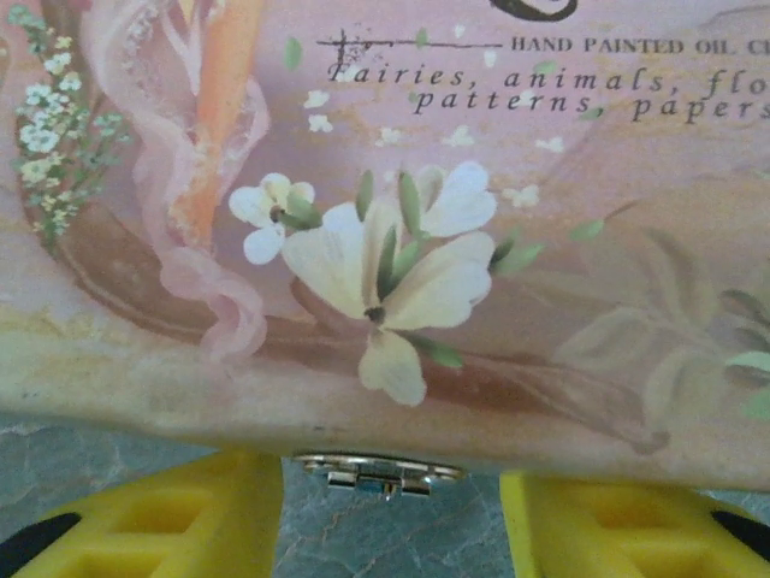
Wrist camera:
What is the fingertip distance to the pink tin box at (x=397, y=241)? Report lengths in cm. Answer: 5.2 centimetres
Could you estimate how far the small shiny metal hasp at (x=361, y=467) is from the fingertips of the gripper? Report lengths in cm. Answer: 2.7 centimetres
